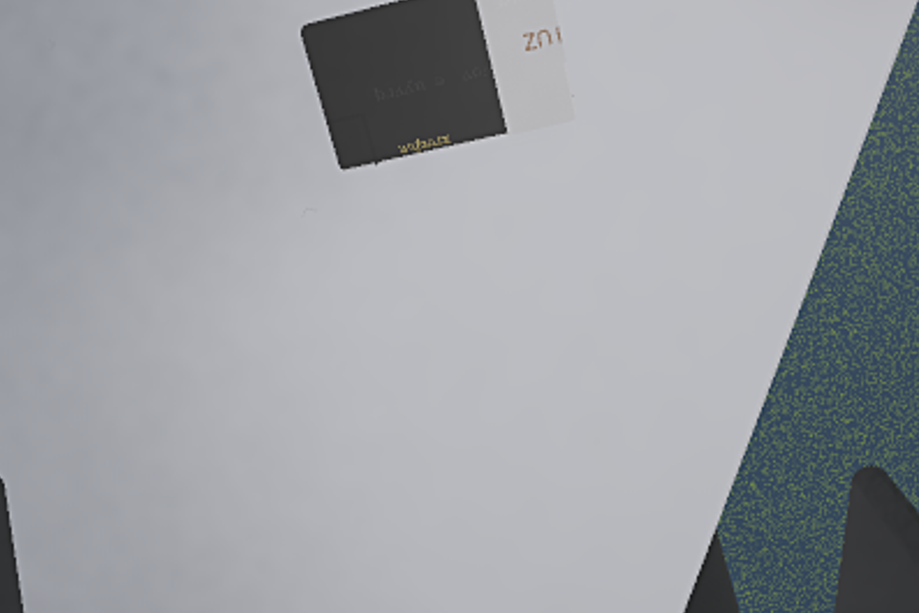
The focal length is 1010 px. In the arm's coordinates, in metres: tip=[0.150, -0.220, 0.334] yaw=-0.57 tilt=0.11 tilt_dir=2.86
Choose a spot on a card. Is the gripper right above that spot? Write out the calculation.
Card: at (440, 70)
Spot straight below the gripper: (495, 89)
Gap right in the picture ≈ -0.019 m
Gap up in the picture ≈ 0.007 m
Picture right, in the arm's axes = (cos(yaw), sin(yaw)) = (cos(-0.57), sin(-0.57)) = (0.842, -0.540)
Picture up, in the arm's axes = (-sin(yaw), cos(yaw)) = (0.540, 0.842)
Move = gap right * picture right + gap up * picture up = -0.019 * (0.842, -0.540) + 0.007 * (0.540, 0.842) = (-0.012, 0.016) m
New position = tip + move = (0.150, -0.220) + (-0.012, 0.016) = (0.138, -0.204) m
Length of the move = sqrt((-0.012)^2 + 0.016^2) = 0.02000 m
Lined up (within 0.02 m)? 0.02000 >= 0.02, so no
